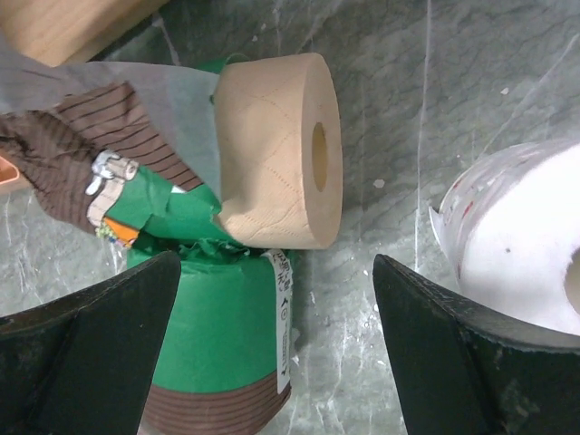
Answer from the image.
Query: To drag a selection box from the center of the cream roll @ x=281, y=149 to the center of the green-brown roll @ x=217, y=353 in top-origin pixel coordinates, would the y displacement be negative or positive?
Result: positive
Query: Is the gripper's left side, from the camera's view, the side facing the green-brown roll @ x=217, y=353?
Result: yes
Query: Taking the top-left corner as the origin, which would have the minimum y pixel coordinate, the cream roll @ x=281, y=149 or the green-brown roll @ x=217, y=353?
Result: the cream roll
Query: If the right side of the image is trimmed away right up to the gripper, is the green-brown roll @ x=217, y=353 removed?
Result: no
